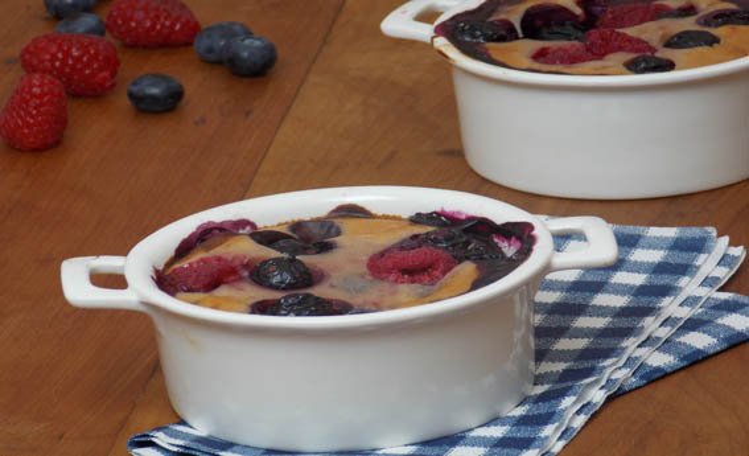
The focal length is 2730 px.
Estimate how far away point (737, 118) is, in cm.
89.5
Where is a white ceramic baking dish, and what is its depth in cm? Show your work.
Location: (344, 349)
Opposite edges: (70, 302), (613, 258)
Size in pixels = √((613 - 70)² + (302 - 258)²) = 545 px
Actual size ≈ 14.1 cm
Distance from the camera = focal length × actual size / size in pixels = 2730 × 14.1 / 545 = 70.6 cm
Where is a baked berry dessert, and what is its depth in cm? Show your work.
Location: (341, 261)
Opposite edges: (153, 276), (531, 247)
Size in pixels = √((531 - 153)² + (276 - 247)²) = 379 px
Actual size ≈ 10.1 cm
Distance from the camera = focal length × actual size / size in pixels = 2730 × 10.1 / 379 = 72.8 cm
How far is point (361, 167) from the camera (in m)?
0.950
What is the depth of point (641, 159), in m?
0.896
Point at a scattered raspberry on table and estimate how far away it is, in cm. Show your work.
Location: (74, 61)
Opposite edges: (23, 49), (116, 73)
Size in pixels = √((116 - 23)² + (73 - 49)²) = 96 px
Actual size ≈ 3.7 cm
Distance from the camera = focal length × actual size / size in pixels = 2730 × 3.7 / 96 = 105.2 cm
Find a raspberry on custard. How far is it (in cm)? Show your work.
Location: (204, 274)
Opposite edges: (156, 283), (251, 265)
Size in pixels = √((251 - 156)² + (283 - 265)²) = 97 px
Actual size ≈ 2.6 cm
Distance from the camera = focal length × actual size / size in pixels = 2730 × 2.6 / 97 = 73.2 cm
